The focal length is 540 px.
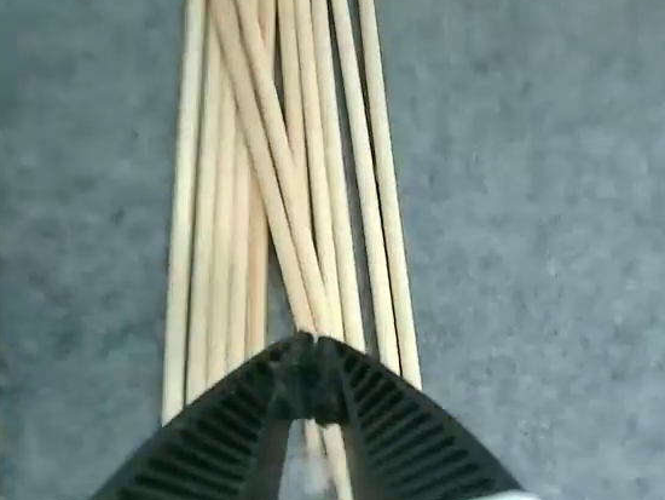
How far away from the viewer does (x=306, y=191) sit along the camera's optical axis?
7.00 inches

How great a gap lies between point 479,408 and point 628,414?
0.165 feet

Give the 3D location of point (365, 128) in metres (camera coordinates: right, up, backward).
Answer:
(0.012, 0.042, -0.189)

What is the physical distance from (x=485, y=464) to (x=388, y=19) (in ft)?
0.54

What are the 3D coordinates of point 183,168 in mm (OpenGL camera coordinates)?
(-50, 27, -184)

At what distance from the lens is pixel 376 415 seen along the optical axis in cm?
10.2

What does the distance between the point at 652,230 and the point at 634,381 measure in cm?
5.3

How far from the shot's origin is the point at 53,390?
6.82 inches

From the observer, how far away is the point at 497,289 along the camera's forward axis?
0.601 feet

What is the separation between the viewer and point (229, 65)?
0.627 ft

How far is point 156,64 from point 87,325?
91mm

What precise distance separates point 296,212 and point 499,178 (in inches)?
2.91

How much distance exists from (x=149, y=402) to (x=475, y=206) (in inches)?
4.91

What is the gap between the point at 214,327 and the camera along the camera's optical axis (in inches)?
6.84

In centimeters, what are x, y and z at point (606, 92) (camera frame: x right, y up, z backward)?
(10.2, 5.8, -19.8)

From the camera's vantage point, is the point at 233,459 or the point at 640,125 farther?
the point at 640,125

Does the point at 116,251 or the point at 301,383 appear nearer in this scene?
the point at 301,383

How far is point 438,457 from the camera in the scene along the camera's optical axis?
8.9 centimetres

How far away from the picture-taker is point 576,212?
189 mm

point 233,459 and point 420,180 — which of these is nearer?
point 233,459

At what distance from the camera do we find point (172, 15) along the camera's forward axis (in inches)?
7.74
